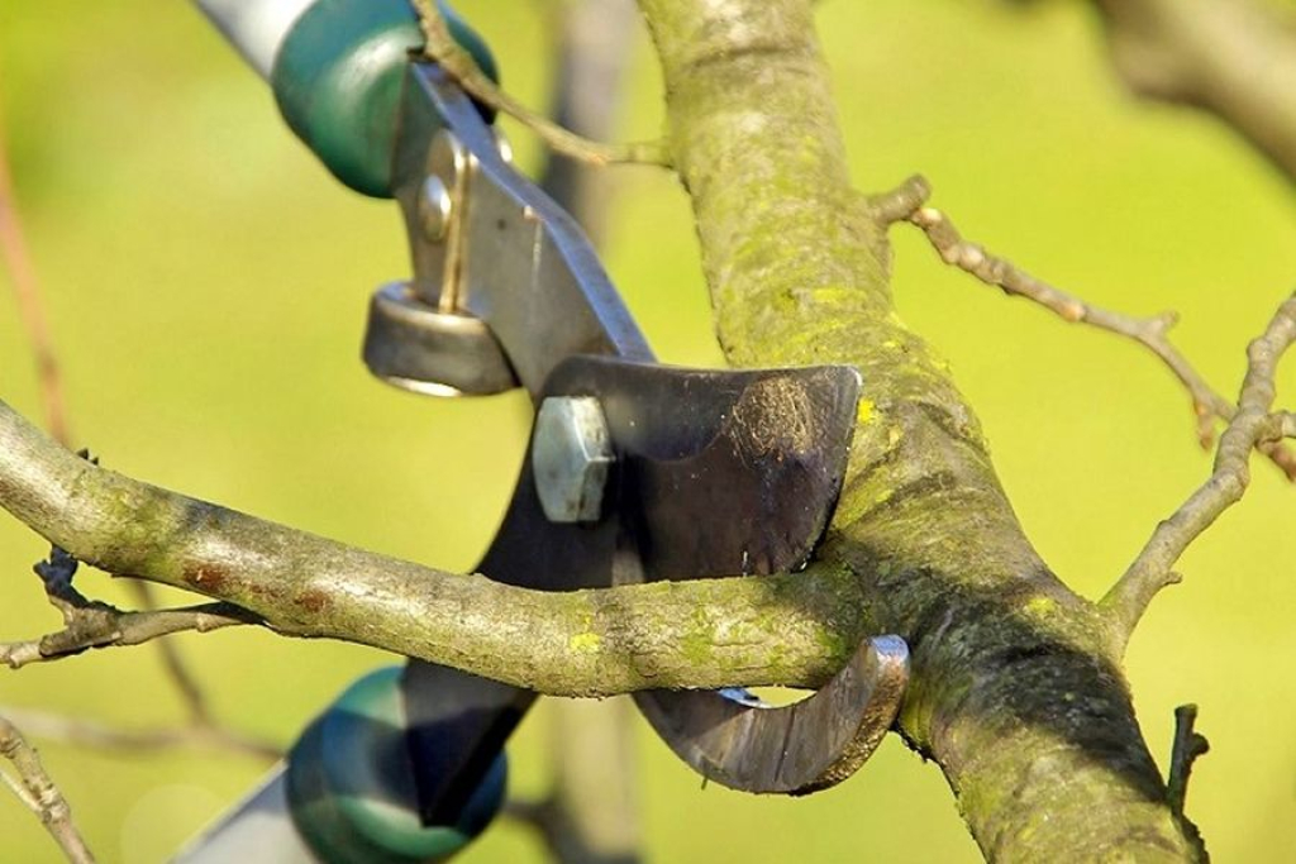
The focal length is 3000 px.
What size is the hex nut bolt along its longest edge? Roughly is fine. Answer: ~0.02 meters
Give me the depth of the hex nut bolt. Roughly is fine. Answer: ~0.47 meters
